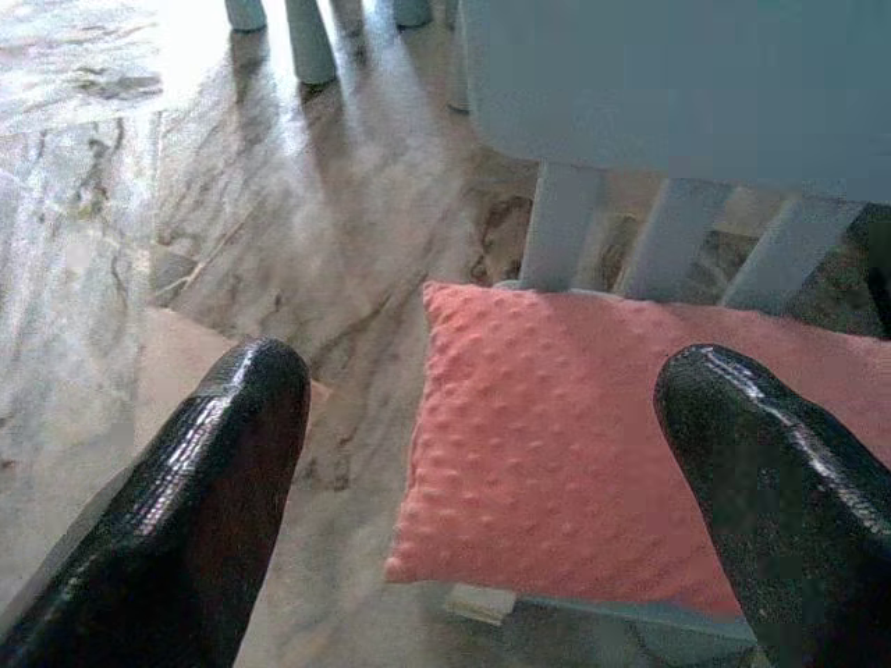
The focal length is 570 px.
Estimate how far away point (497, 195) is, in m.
0.940
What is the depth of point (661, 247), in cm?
43.1
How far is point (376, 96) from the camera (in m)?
1.045
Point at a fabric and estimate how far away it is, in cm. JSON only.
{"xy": [549, 490], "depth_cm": 37.7}
